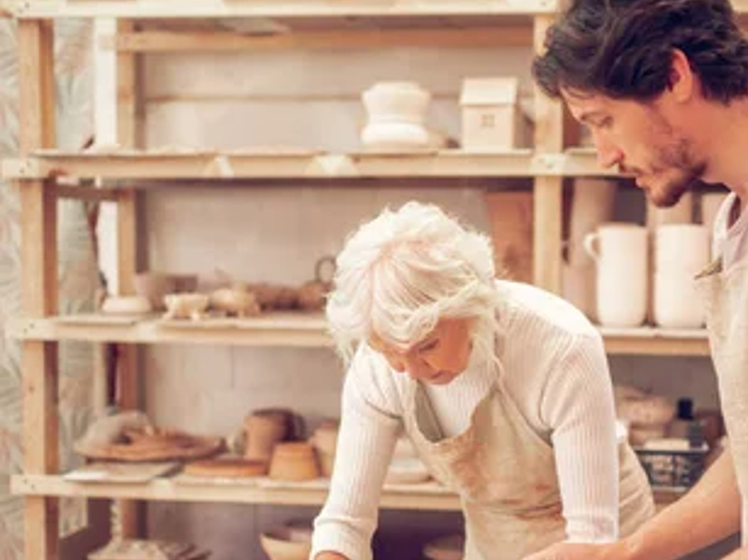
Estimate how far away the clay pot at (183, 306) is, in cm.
372.7
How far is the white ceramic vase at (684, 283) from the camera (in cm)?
351.8
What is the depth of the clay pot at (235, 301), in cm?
379.9
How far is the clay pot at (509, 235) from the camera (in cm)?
375.8
